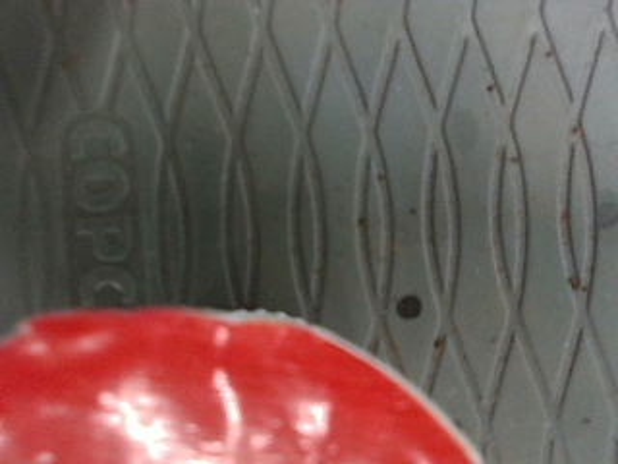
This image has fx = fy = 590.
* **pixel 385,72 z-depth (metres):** 0.09
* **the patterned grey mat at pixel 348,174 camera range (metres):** 0.09
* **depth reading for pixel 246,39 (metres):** 0.09
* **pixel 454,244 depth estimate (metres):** 0.09
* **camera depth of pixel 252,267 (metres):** 0.09
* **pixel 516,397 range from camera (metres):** 0.09
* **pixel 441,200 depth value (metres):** 0.09
